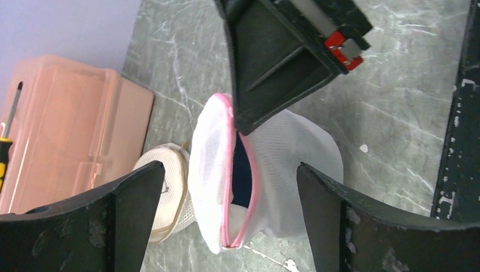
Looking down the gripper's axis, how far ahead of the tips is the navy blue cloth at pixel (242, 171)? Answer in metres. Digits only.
0.021
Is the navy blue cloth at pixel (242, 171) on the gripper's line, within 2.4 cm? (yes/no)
no
